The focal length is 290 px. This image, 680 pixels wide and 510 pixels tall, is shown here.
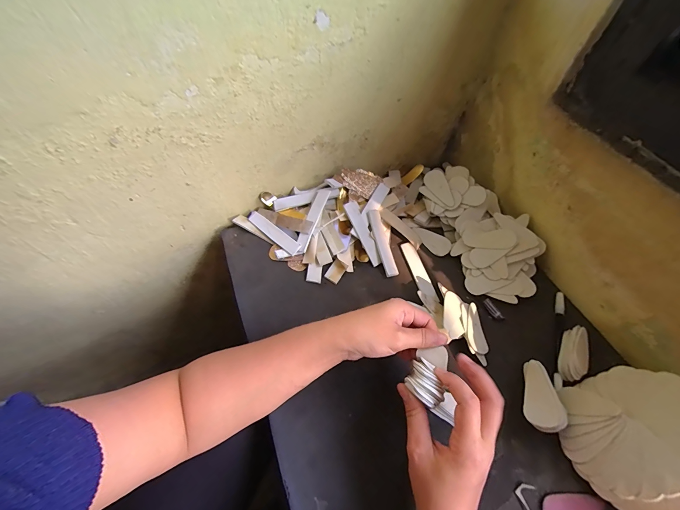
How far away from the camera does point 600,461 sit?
11.26 inches

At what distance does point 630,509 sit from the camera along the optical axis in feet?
0.912

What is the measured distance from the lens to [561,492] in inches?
12.32

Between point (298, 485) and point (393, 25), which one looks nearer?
point (298, 485)

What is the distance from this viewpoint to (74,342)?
58.0cm

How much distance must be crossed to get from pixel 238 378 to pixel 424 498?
0.201 m

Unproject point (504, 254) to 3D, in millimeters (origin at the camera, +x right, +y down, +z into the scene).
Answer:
(244, -1, 433)

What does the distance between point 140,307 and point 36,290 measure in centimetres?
15.4

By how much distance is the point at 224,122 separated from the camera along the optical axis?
14.10 inches

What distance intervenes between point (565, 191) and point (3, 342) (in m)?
0.931

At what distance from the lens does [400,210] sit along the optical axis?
501 millimetres

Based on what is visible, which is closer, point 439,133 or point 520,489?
point 520,489

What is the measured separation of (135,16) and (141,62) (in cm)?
3.9

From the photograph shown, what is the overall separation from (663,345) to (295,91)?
21.13 inches

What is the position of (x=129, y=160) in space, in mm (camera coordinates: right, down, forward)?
(-249, -112, 346)

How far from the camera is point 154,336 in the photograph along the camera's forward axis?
65.8 centimetres

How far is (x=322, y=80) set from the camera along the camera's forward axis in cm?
36.7

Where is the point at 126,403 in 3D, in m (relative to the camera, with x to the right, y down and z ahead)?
(-0.195, 0.136, 0.268)

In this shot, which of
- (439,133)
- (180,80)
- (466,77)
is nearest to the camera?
(180,80)

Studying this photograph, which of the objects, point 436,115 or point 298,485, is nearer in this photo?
point 298,485

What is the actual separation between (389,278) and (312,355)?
0.185 metres

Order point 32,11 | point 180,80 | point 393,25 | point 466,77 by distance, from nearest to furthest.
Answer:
point 32,11 < point 180,80 < point 393,25 < point 466,77

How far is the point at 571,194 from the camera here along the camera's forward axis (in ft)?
1.282
